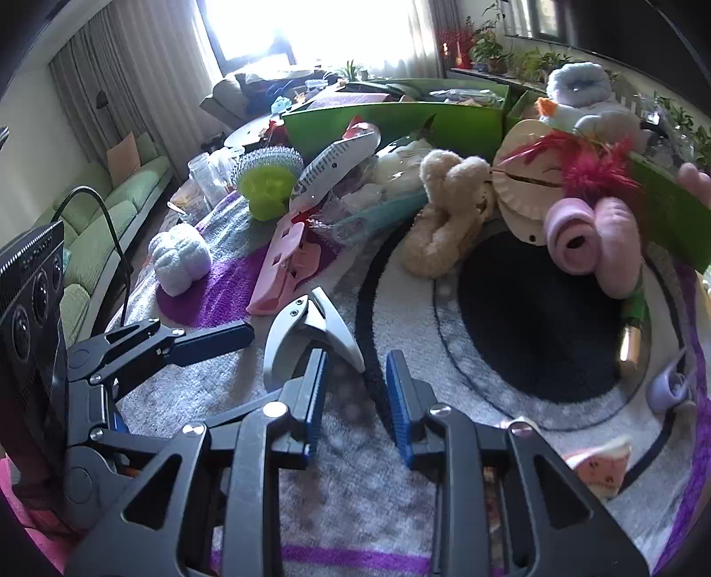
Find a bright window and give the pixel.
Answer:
[320, 22]

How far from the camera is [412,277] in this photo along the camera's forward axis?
0.578 feet

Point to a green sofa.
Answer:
[90, 250]

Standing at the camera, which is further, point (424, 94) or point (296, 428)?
point (424, 94)

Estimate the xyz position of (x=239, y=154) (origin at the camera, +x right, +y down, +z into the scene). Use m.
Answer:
(-0.379, -0.435, 0.745)

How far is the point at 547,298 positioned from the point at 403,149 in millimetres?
159

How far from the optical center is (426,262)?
16.7cm

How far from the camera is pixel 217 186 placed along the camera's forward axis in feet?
2.12

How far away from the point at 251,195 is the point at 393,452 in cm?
25.0

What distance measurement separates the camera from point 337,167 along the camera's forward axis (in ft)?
0.64

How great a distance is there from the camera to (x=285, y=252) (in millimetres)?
183

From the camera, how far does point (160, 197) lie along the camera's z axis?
1843 millimetres

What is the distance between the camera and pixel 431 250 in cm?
16.6

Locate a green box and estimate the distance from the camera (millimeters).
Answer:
(400,119), 236 millimeters

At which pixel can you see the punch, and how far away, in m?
[285,331], 0.141 m

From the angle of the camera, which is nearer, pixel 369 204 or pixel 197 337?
pixel 197 337

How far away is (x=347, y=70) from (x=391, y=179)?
99.4cm

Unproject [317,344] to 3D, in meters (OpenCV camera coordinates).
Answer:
(-0.023, 0.032, 0.155)

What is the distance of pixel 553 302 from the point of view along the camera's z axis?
139mm

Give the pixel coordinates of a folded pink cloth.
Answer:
(599, 470)

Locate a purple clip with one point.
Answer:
(670, 386)

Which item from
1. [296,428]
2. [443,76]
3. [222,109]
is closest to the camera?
[296,428]

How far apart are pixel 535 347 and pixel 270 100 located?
175.9 centimetres
